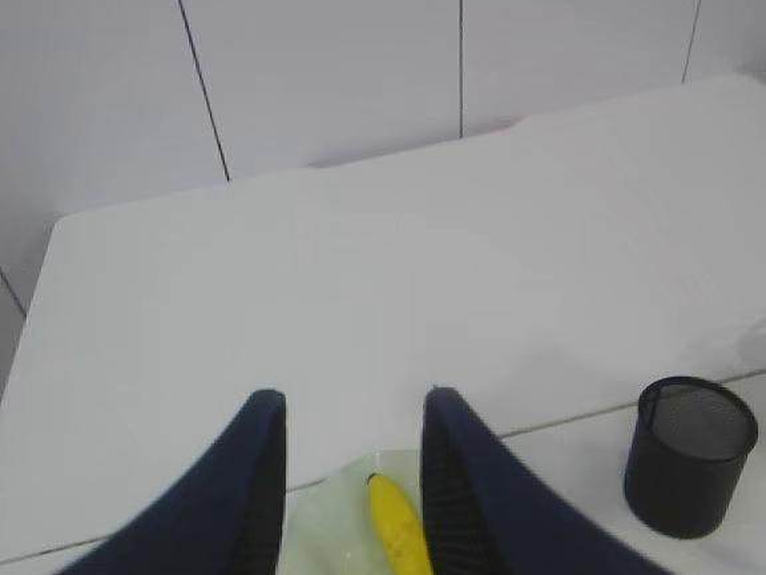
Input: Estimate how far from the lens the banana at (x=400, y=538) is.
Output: 516 millimetres.
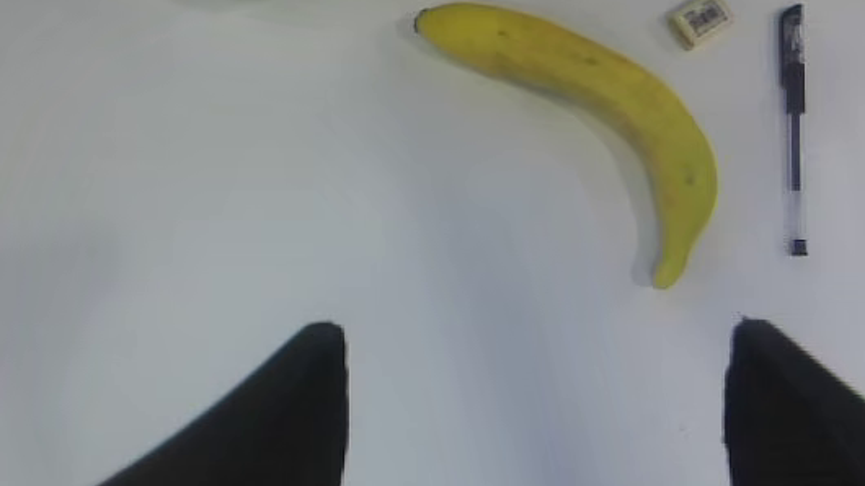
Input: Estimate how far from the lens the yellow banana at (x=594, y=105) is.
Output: 425 millimetres.
